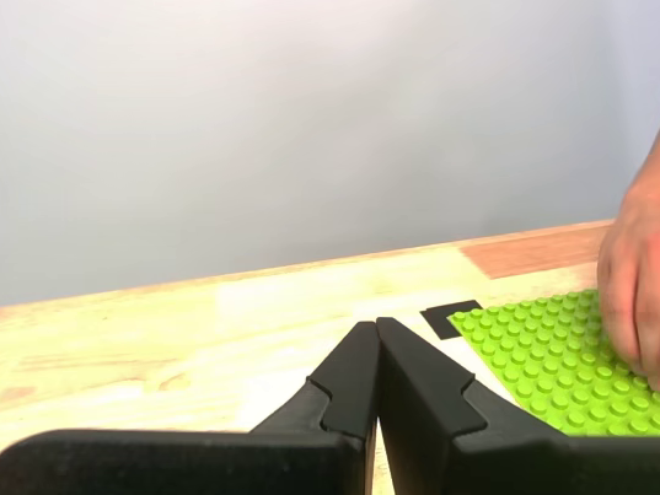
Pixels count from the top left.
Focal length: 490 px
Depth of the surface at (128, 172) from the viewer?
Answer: It's about 87.2 cm away.
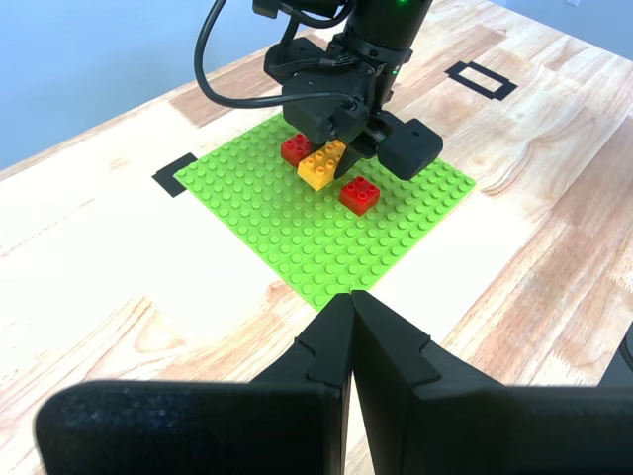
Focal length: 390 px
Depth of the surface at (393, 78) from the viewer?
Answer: It's about 33.9 cm away.
